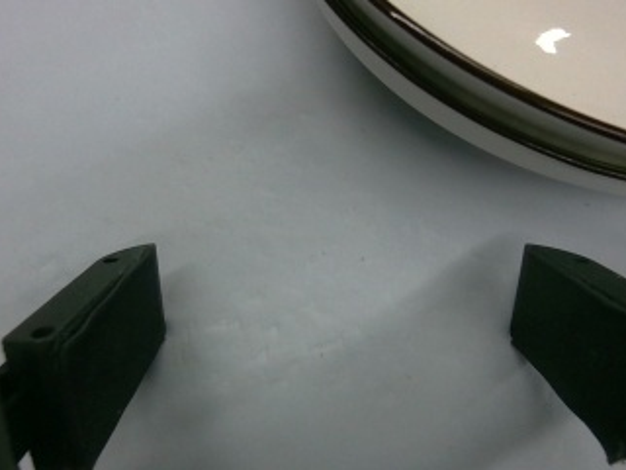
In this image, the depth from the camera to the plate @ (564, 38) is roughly 11.5cm.
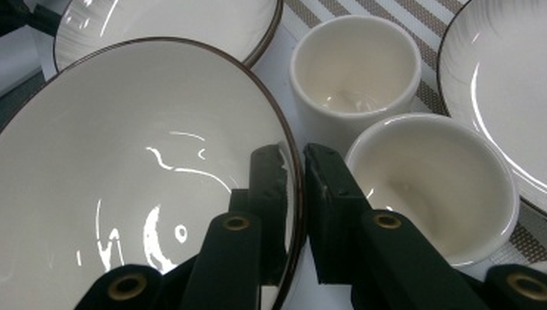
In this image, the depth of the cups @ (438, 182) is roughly 15.5cm.
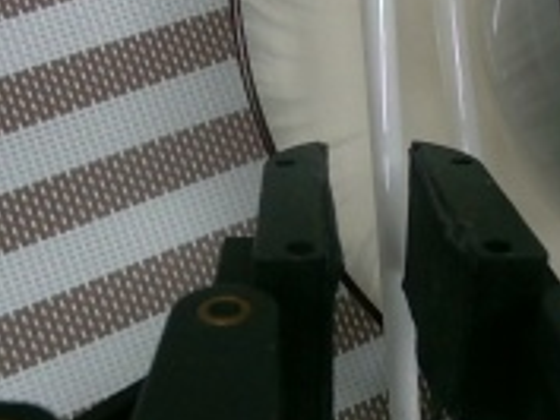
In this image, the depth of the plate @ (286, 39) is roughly 13.0cm.
